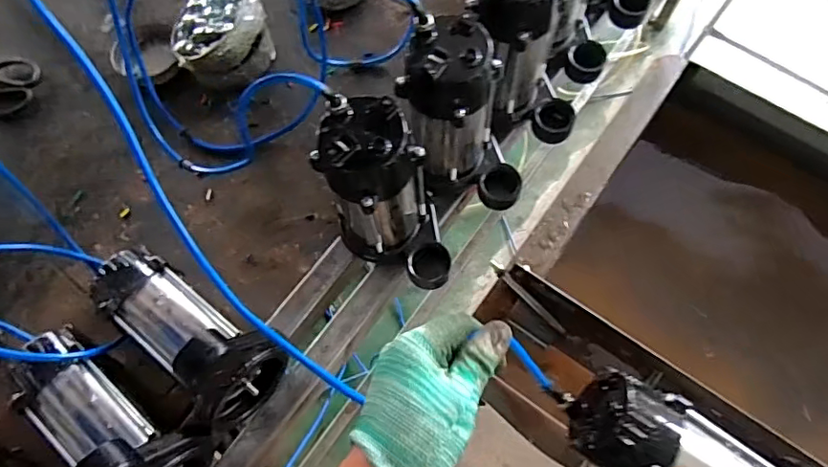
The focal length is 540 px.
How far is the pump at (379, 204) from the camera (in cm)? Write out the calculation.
Edges: (341, 94), (422, 288)
Actual size ~ 23.5 cm
Size in pixels = sqrt((422 - 341)**2 + (288 - 94)**2) = 210 px
Distance = focal length * actual size / size in pixels = 540 * 23.5 / 210 = 60.4 cm
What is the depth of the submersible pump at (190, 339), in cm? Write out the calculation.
Edges: (96, 274), (263, 404)
Actual size ~ 23.8 cm
Size in pixels = sqrt((263 - 96)**2 + (404 - 274)**2) = 212 px
Distance = focal length * actual size / size in pixels = 540 * 23.8 / 212 = 60.6 cm
